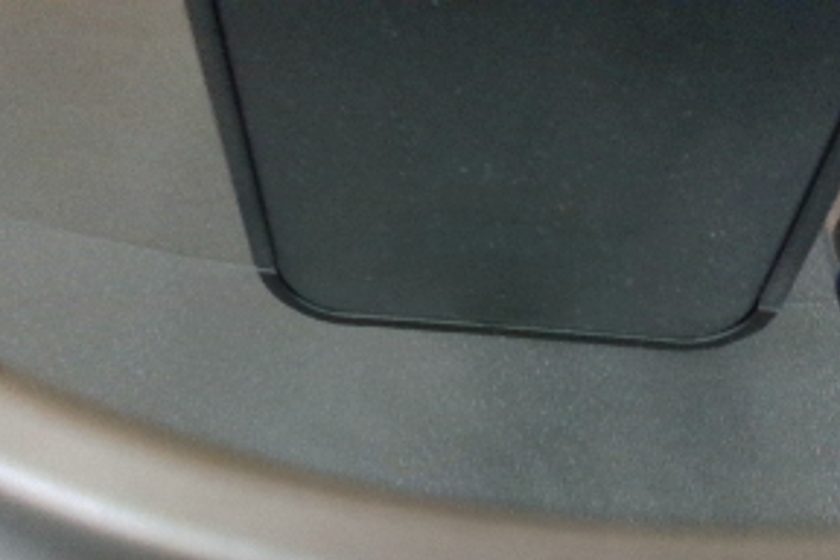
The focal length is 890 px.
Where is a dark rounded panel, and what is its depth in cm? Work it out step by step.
Pixel: (520, 147)
Edges: (231, 173), (815, 173)
Size in the image = 815 - 231 = 584 px
Actual size ~ 11.3 cm
Depth = focal length * actual size / size in the image = 890 * 11.3 / 584 = 17.2 cm
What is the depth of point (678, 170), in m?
0.17
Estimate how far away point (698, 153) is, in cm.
16.5
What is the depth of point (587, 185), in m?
0.17
